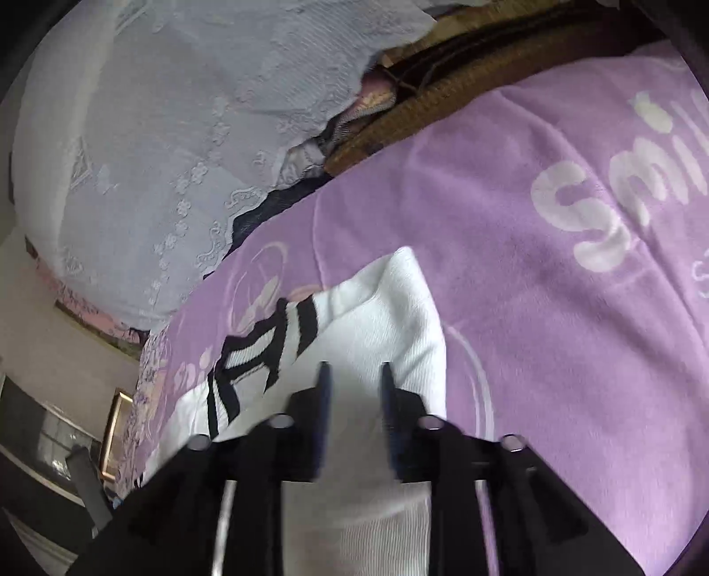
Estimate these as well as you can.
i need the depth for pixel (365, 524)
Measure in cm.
roughly 10.8 centimetres
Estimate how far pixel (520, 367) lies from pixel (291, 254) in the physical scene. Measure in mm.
roughly 259 millimetres
